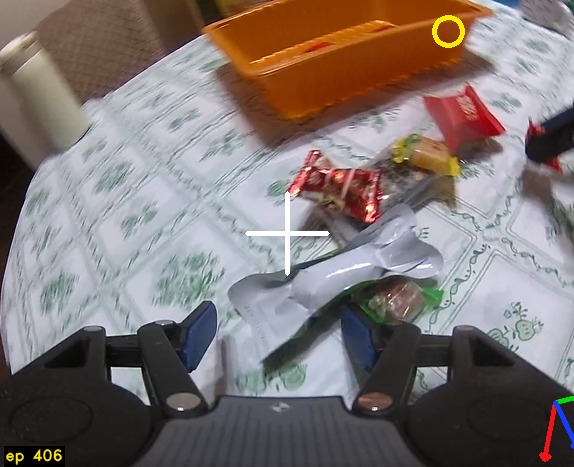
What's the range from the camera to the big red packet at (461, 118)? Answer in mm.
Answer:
Depth: 190 millimeters.
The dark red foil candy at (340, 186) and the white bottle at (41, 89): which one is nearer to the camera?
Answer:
The dark red foil candy is closer.
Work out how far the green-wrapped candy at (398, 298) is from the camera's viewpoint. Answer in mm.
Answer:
That's 158 millimeters.
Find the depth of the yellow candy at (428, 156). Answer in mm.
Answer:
Roughly 183 millimeters from the viewpoint.
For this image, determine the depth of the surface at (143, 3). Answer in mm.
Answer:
Approximately 967 millimeters.
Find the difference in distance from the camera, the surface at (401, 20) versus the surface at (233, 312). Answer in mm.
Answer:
166 millimeters.
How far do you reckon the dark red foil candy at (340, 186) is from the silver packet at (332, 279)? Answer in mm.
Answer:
Around 53 millimeters, point to point.
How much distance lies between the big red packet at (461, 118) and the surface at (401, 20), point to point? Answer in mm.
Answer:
~274 millimeters
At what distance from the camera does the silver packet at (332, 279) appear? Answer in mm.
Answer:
Somewhere near 165 millimeters.
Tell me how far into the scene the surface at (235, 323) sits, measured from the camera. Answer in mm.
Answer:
Around 187 millimeters.
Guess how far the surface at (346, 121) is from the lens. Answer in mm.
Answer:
Maybe 268 millimeters.
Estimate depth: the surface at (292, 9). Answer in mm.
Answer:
I'd say 353 millimeters.
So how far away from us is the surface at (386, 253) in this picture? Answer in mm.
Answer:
Close to 168 millimeters.
